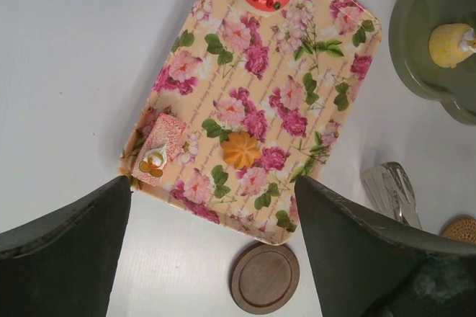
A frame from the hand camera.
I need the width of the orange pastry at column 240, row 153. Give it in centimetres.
Just about 3.6 centimetres.
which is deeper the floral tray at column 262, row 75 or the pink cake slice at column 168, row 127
It would be the floral tray.
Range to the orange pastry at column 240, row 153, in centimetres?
Approximately 32.9 centimetres.
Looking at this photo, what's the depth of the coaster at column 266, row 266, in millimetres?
Maybe 363 millimetres.
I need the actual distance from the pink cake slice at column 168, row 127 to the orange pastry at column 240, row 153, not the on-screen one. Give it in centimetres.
I'd say 8.6 centimetres.
